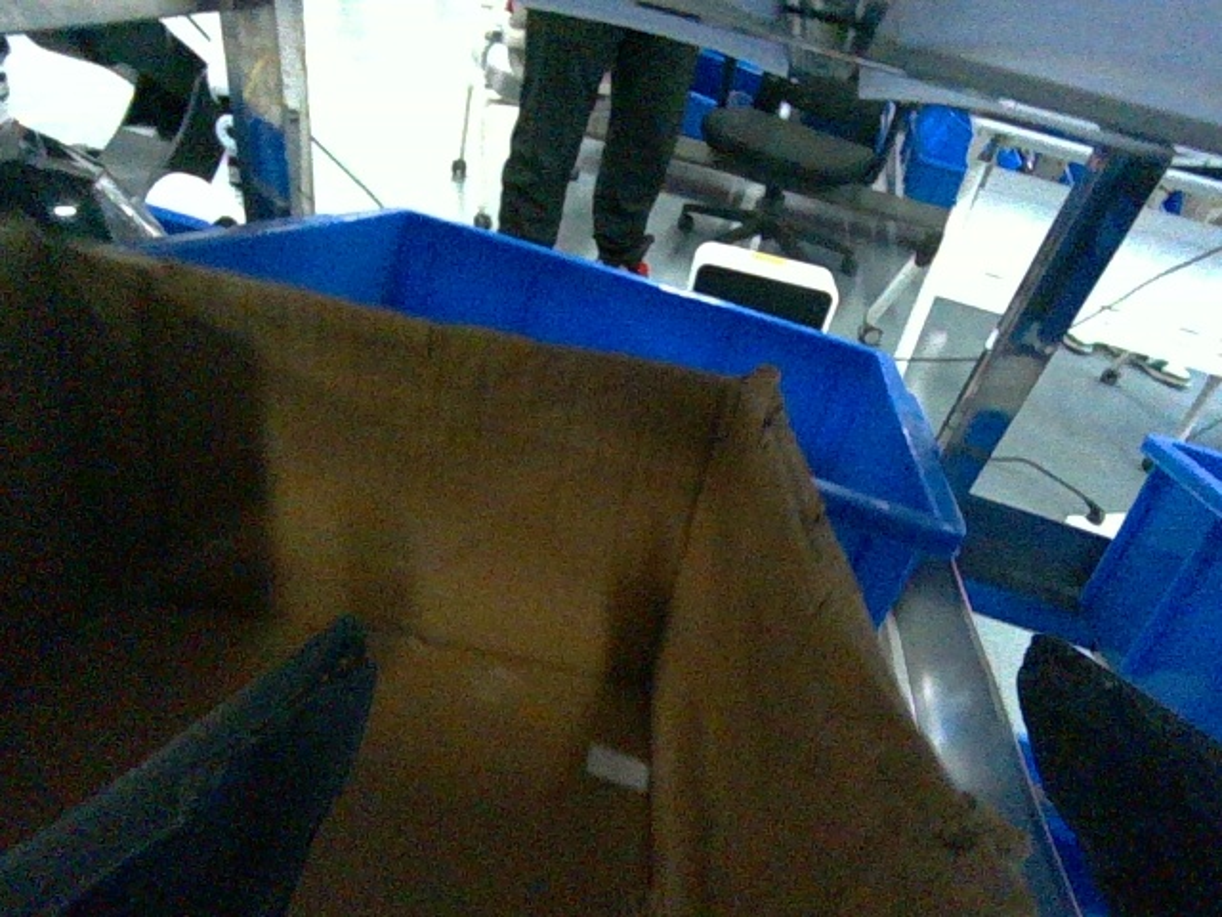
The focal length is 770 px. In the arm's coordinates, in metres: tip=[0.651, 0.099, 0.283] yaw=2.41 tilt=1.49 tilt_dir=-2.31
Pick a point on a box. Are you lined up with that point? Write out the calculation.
Box: at (764, 633)
Where the gripper would land if lowered straight down: below the picture
Gap right in the picture ≈ 0.049 m
Gap up in the picture ≈ 0.099 m
Picture right, in the arm's axes = (cos(yaw), sin(yaw)) = (cos(2.41), sin(2.41)) = (-0.744, 0.668)
Picture up, in the arm's axes = (-sin(yaw), cos(yaw)) = (-0.668, -0.744)
Move = gap right × picture right + gap up × picture up = 0.049 × (-0.744, 0.668) + 0.099 × (-0.668, -0.744) = (-0.103, -0.041) m
Target = tip + move = (0.651, 0.099) + (-0.103, -0.041) = (0.548, 0.058) m
Length of the move = √((-0.103)² + (-0.041)²) = 0.111 m
Lined up (within 0.02 m)? 0.111 ≥ 0.02, so no
